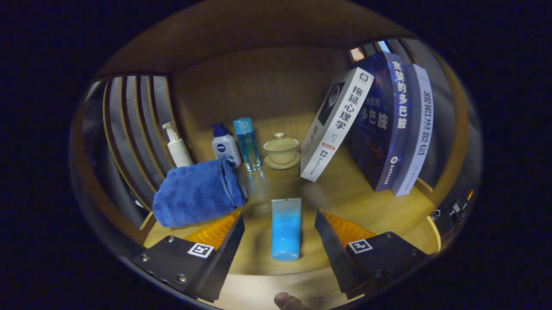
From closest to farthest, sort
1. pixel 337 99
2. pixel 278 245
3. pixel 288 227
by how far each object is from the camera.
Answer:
pixel 278 245 → pixel 288 227 → pixel 337 99

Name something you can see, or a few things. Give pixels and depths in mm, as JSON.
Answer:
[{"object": "bench", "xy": [345, 193], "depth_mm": 224}, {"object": "blue towel", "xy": [194, 193], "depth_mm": 180}, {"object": "blue tube", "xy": [285, 228], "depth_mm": 149}]

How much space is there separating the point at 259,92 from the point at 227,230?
13.72 inches

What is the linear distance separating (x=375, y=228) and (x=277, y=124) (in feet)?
1.137

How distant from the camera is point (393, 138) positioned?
152mm

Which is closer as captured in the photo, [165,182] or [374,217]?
[374,217]

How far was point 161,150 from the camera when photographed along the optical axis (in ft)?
0.827

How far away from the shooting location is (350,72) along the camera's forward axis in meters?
0.171

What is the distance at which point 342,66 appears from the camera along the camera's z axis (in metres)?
0.291

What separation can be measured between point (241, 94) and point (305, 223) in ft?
1.169

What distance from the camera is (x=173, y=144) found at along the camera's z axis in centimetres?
26.7

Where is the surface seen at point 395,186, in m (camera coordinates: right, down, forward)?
(0.203, 0.052, 0.181)

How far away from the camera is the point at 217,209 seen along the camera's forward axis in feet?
0.626

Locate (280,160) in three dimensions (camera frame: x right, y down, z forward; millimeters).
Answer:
(2, -1, 307)

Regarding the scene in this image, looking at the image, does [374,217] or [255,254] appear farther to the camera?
[374,217]

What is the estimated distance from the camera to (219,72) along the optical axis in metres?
0.277

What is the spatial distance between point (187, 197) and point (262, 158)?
0.238m

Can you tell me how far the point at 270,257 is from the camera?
0.136 metres
